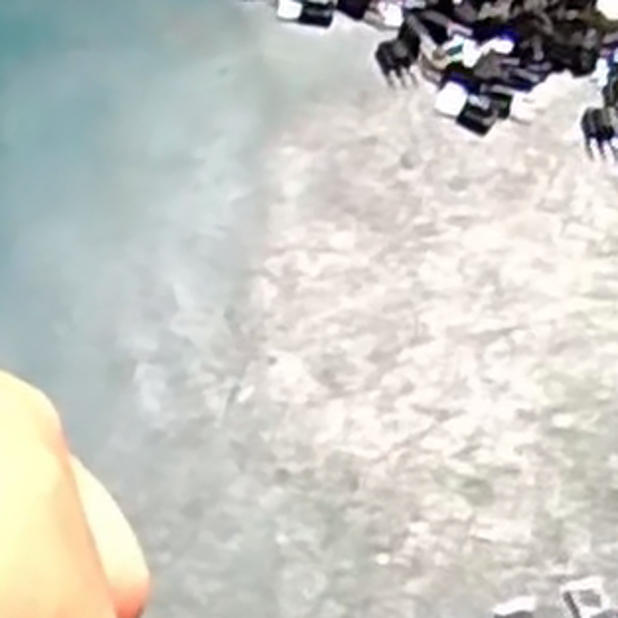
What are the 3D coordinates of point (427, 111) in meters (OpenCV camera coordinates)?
(0.024, -0.041, 0.297)

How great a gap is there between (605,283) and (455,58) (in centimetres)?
6.0

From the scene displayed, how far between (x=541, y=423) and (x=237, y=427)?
0.053m

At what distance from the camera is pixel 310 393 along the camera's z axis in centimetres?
25.3

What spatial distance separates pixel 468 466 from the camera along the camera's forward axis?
250 millimetres

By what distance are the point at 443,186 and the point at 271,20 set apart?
5.6cm

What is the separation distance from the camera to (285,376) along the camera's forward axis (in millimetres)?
256

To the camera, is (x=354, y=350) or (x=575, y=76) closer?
(x=354, y=350)

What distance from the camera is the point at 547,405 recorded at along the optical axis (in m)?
0.258

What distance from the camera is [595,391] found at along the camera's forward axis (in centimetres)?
26.1

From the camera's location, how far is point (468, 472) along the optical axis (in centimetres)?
24.9

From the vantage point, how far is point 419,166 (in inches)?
11.31

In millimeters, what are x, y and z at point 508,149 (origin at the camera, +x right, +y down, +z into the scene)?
(40, -32, 293)

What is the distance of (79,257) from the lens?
265 millimetres

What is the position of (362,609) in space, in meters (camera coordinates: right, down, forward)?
(0.008, 0.046, 0.233)

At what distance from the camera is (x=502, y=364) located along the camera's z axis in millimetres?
263

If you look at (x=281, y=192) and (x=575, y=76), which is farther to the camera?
(x=575, y=76)

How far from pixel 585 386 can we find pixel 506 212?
1.59 inches

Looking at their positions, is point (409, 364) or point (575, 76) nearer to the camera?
point (409, 364)

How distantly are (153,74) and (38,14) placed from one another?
0.029 metres

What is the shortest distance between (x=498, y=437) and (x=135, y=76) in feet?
0.342
